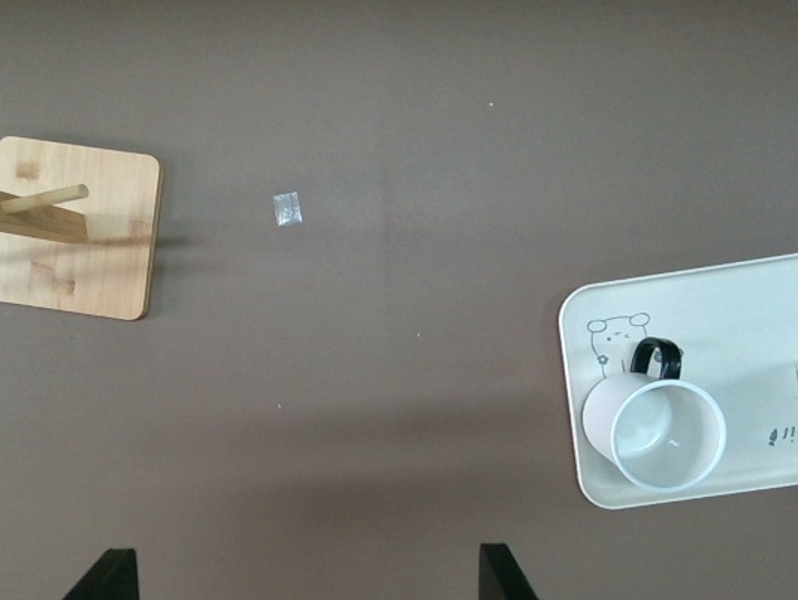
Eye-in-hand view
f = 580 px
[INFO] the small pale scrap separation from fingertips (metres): 0.44
